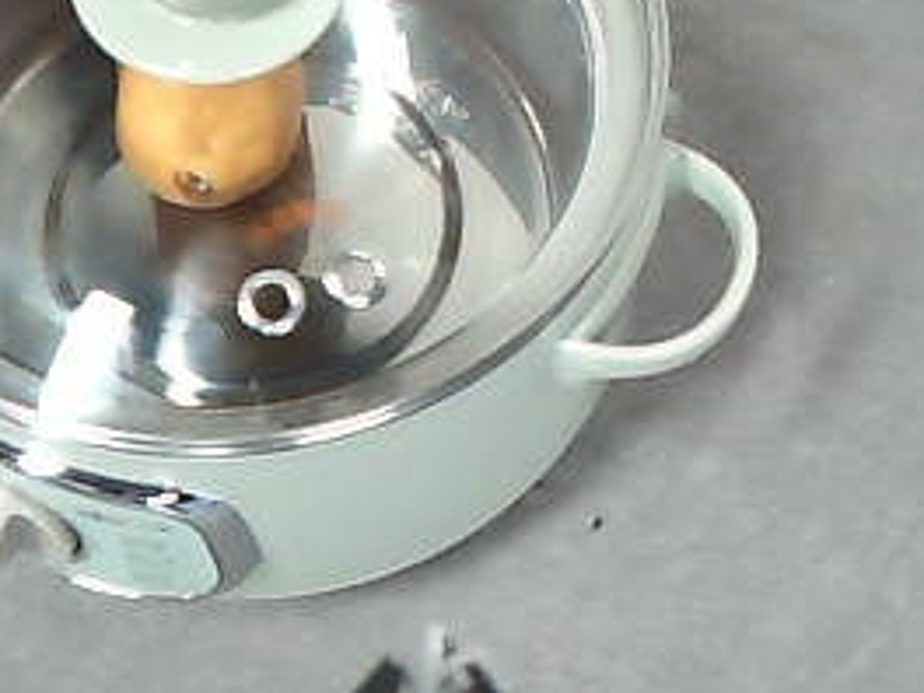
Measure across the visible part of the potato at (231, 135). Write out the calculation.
Real size ≈ 5.3 cm
Endpoints: (120, 140), (302, 132)
Apparent size = √((302 − 120)² + (140 − 132)²) = 182 px
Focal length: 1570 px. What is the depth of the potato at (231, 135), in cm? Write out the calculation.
Depth = focal length × real size / apparent size = 1570 × 5.3 / 182 = 45.7 cm
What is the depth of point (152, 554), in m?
0.420
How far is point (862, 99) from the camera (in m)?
0.584
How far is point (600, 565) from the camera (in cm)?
51.0
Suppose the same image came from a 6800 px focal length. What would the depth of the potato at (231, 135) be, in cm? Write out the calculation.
Depth = focal length × real size / apparent size = 6800 × 5.3 / 182 = 198.0 cm
